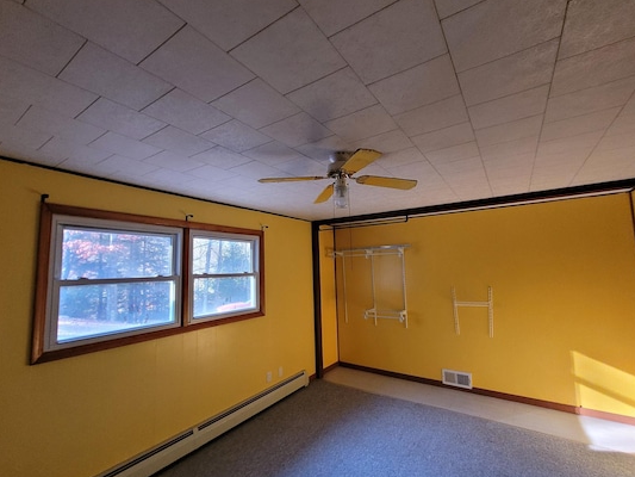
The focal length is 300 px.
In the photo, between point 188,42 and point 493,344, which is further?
point 493,344

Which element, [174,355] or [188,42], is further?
[174,355]

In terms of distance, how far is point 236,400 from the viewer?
3544mm

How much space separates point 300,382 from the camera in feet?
14.6

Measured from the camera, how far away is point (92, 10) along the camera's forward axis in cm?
87

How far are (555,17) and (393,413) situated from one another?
3.96 m

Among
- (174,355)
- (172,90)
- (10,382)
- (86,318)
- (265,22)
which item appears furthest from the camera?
(174,355)

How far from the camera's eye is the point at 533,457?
9.77 ft

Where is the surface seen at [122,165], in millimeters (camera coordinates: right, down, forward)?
(-1497, -561, 2192)

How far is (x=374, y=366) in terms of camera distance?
5094 mm

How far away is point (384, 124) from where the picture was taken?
174 centimetres

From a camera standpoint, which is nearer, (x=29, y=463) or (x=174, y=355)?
(x=29, y=463)

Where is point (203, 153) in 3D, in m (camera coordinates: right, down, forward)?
(-0.80, -0.59, 2.02)

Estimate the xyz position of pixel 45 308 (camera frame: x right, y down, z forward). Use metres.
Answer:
(-2.01, 0.51, 2.10)

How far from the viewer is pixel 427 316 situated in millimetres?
4661

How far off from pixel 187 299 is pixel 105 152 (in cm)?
166

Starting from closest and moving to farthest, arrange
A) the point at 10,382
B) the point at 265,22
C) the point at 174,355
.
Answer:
1. the point at 265,22
2. the point at 10,382
3. the point at 174,355

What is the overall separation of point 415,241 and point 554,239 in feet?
5.42

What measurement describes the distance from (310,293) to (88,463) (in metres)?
3.30

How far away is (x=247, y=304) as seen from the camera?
154 inches

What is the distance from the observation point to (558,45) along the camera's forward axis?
1.20 meters

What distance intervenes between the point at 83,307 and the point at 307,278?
3160 millimetres

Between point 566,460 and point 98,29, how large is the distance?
447 cm
